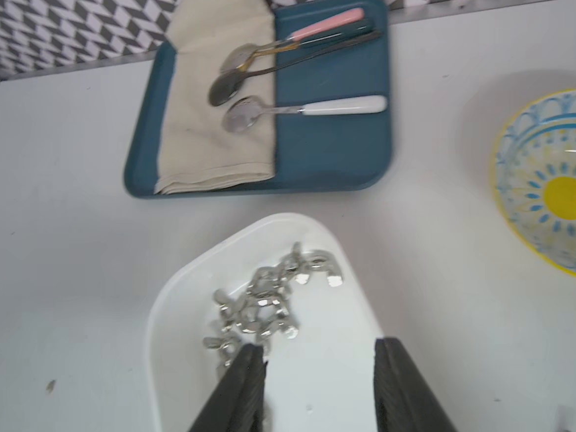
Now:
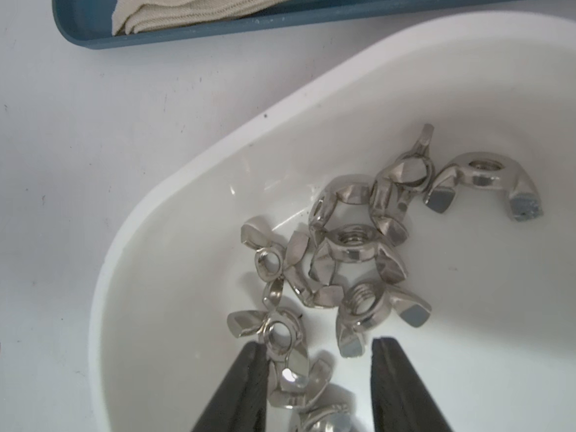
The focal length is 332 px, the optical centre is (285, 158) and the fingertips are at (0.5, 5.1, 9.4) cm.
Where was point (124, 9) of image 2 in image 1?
[163, 182]
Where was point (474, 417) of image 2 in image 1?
[313, 382]
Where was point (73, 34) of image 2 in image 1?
[132, 191]
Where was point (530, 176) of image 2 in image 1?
[338, 264]
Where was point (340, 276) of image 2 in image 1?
[259, 316]
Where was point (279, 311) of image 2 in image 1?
[229, 337]
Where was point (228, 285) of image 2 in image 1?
[204, 327]
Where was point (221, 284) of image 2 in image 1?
[200, 326]
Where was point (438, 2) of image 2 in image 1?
[302, 189]
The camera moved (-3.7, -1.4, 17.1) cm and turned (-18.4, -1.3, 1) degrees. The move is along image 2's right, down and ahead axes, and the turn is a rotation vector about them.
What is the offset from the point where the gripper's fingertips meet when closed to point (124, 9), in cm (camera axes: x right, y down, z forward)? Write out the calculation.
Match in image 1: (163, 182)
Lens distortion: small, but non-square pixels can throw off triangulation
Depth ~ 17.1 cm
Right of the camera ~ -8.3 cm
Down from the camera ~ -7.2 cm
From the fingertips = (right, down, depth) - fingertips = (-8.3, -7.2, 17.1) - (0.5, 5.1, 9.4) = (-8.8, -12.3, 7.7) cm
If I closed now, would that point be between the fingertips? no
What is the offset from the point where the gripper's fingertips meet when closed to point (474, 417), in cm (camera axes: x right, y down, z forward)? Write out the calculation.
Match in image 1: (313, 382)
Lens distortion: small
Without the rotation = (313, 382) rotated by (18.4, 1.3, -1) degrees = (319, 251)
Disparity in y = 251 - 417 = -166 px
Pixels from centre = 251 - 158 = 93 px
Depth = (focal length * move down - pixels from centre * move ahead) / disparity = (332 * (-1.4) - 93 * 17.1) / (-166) = (-464.8 - 1590.3) / (-166) = -2055.1 / (-166) = 12.4 cm
Right of the camera ~ 7.1 cm
Down from the camera ~ 9.1 cm
From the fingertips = (right, down, depth) - fingertips = (7.1, 9.1, 12.4) - (0.5, 5.1, 9.4) = (6.6, 4.0, 3.0) cm
If I closed now, would that point be between the fingertips? no
